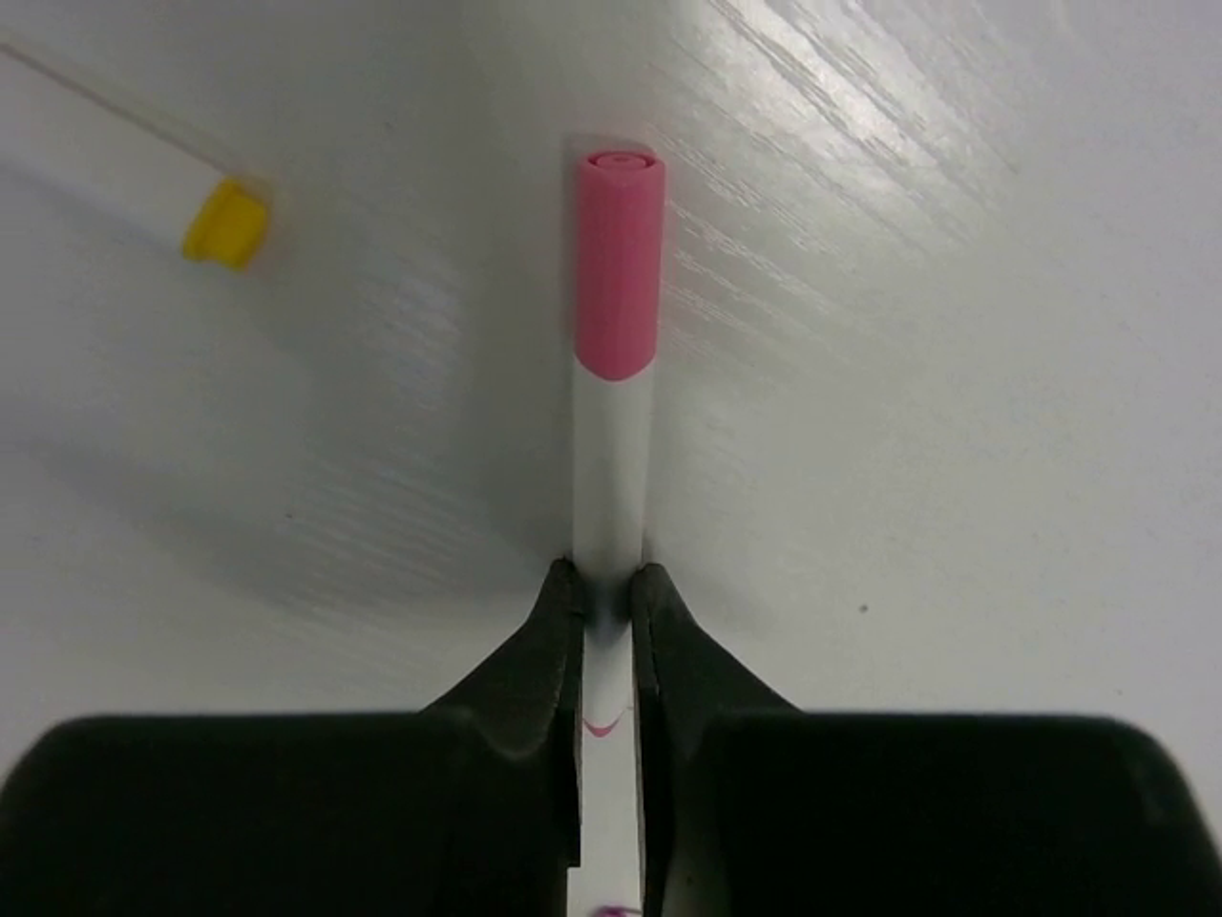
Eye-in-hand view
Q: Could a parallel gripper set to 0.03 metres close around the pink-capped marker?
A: Yes.
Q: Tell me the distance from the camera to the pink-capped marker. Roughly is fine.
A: The pink-capped marker lies at roughly 0.10 metres from the camera.
